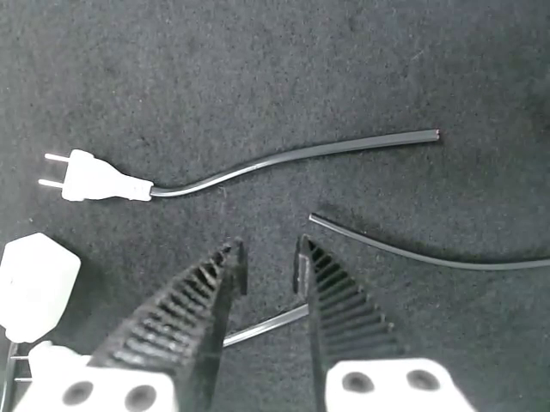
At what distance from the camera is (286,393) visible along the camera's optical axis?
0.598 feet

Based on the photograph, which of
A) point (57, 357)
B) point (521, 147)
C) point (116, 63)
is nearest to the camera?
point (521, 147)

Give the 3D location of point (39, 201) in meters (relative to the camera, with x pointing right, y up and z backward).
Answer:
(-0.116, -0.001, -0.197)

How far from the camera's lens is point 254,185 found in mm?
171

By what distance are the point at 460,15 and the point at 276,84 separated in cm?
7.3

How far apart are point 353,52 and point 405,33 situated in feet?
0.066

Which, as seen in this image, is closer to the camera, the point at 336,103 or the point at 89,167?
the point at 336,103

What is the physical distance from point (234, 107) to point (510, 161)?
11.1 cm

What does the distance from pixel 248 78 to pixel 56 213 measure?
11.8cm

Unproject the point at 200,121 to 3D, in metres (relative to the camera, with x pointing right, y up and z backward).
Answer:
(-0.031, 0.035, -0.173)

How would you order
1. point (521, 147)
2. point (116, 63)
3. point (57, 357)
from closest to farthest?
point (521, 147) < point (116, 63) < point (57, 357)

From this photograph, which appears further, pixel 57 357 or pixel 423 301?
pixel 57 357

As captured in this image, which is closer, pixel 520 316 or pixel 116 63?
pixel 520 316

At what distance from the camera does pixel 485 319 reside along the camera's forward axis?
157 millimetres

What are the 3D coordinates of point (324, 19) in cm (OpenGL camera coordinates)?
(2.2, 7.2, -15.5)

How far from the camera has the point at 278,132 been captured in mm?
166

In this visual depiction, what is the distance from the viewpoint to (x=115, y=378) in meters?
0.076

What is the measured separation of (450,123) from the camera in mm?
150

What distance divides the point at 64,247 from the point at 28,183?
0.121 feet

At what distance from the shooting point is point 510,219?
15.0cm

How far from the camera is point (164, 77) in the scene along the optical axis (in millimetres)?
174

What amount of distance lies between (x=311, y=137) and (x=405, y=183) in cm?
4.2

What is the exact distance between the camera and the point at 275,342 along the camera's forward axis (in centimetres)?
18.0
